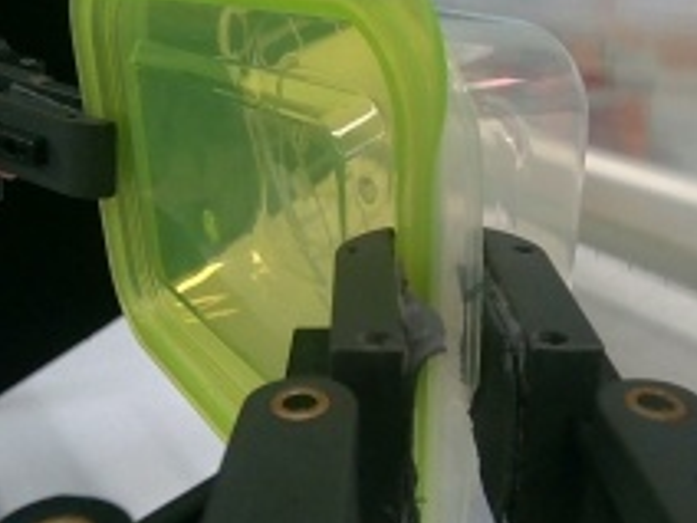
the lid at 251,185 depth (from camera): 18.0 cm
